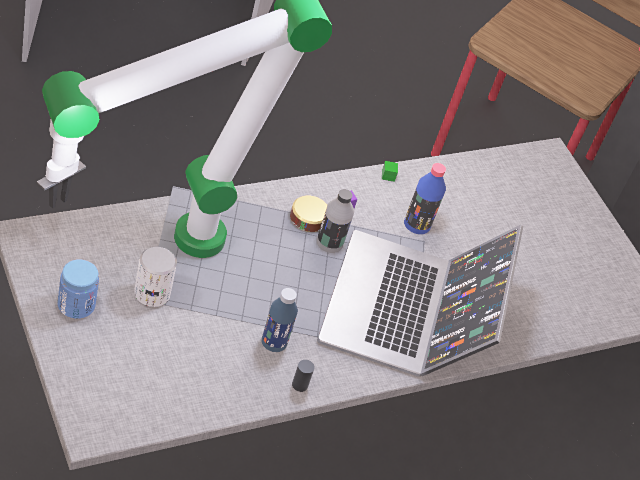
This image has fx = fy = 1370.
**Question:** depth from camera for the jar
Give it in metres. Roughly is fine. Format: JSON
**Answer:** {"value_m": 2.7}

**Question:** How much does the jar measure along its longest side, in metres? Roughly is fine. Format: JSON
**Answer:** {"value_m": 0.1}

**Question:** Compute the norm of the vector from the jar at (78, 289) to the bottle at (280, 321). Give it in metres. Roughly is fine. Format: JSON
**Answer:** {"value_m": 0.4}

